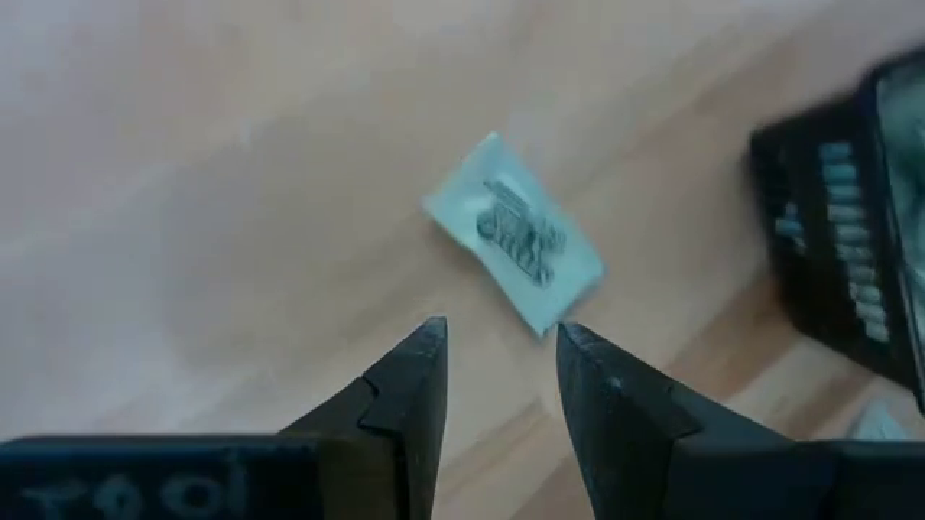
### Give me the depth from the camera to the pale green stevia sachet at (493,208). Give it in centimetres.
I'd estimate 15.4 centimetres.

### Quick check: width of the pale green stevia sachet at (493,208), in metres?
The pale green stevia sachet at (493,208): about 0.032 metres.

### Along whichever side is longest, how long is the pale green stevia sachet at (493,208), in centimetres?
Best guess, 6.1 centimetres.

